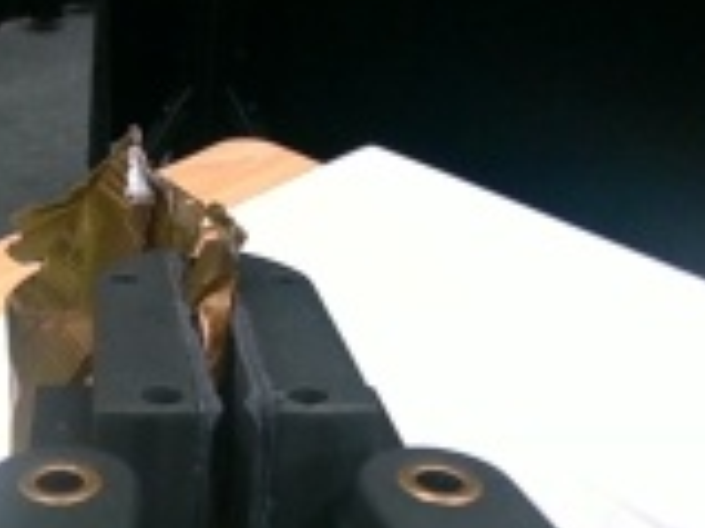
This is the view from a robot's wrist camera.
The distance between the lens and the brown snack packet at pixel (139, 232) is 12.1 cm.
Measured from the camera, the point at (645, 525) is 21.4 cm away.
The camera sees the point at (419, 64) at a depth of 120.5 cm.
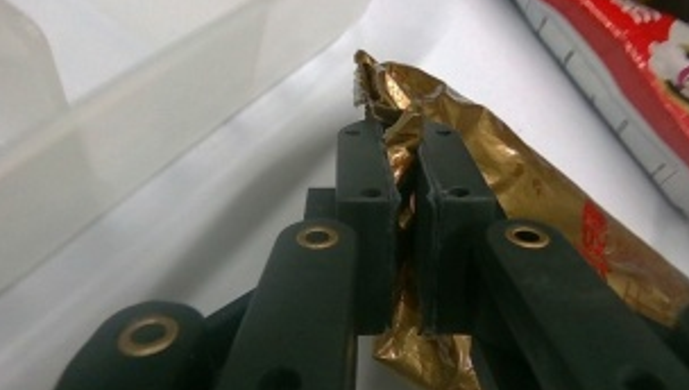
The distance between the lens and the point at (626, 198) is 19.3 cm.
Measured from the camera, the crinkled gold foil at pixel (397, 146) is 10.8 cm away.
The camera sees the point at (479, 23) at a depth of 22.5 cm.
